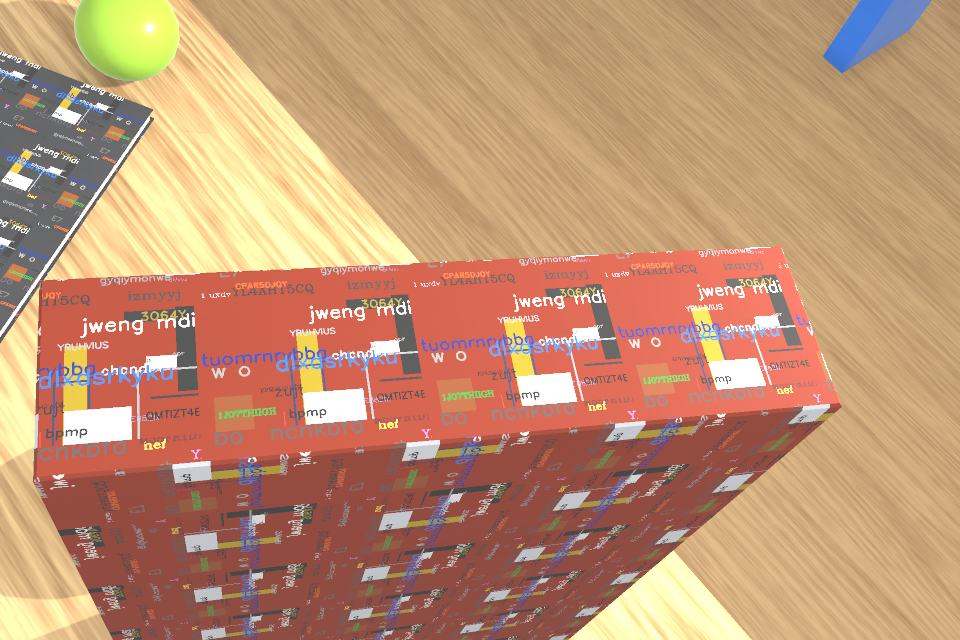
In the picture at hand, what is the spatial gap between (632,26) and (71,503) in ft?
6.755

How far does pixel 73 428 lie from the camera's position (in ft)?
0.728

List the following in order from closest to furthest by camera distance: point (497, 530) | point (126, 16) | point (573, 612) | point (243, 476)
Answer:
1. point (243, 476)
2. point (497, 530)
3. point (573, 612)
4. point (126, 16)

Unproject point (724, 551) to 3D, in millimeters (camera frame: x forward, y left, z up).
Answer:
(1572, -381, -361)

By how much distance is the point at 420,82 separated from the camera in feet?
6.357

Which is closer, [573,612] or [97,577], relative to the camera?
[97,577]

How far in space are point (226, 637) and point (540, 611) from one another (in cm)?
13.1

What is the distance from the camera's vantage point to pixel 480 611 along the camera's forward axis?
0.403 meters

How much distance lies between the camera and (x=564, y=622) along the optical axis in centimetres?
45.4

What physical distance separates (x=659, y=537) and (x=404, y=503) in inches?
4.66

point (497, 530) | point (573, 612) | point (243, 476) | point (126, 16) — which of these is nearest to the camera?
point (243, 476)

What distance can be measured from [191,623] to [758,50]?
2.077m

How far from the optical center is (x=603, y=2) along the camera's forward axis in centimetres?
215.4

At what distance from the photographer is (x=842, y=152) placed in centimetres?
206.7

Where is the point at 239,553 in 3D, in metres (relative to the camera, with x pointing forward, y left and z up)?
(0.283, 0.067, -0.066)

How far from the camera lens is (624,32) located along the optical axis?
2.120 metres

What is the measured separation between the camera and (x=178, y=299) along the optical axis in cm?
24.3

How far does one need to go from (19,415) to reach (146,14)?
0.244 m

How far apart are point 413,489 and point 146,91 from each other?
1.481 ft

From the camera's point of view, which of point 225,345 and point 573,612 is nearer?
point 225,345

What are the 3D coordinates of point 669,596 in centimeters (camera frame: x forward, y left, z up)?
(52.9, -9.9, -14.5)

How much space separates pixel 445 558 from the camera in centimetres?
32.6
